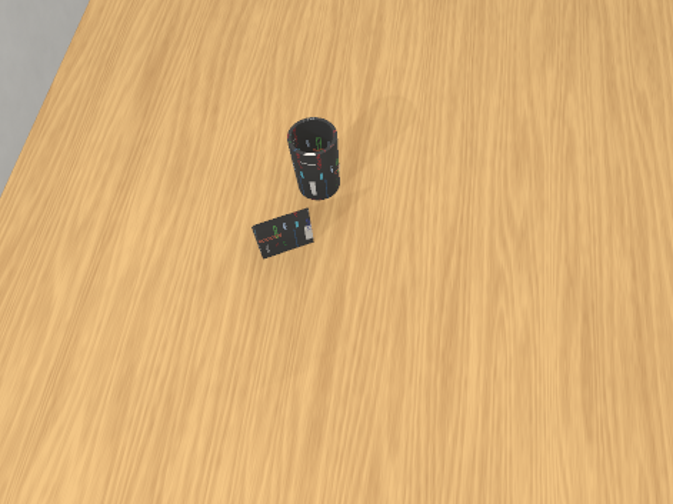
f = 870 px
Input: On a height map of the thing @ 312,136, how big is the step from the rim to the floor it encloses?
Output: About 2.3 inches
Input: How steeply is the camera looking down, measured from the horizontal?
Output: About 57 degrees
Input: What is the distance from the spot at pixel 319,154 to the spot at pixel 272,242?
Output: About 3.1 inches
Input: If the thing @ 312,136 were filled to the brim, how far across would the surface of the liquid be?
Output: About 1.4 inches
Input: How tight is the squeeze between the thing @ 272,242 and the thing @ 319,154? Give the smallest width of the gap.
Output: About 0.5 inches
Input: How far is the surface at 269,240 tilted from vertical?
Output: About 0 degrees
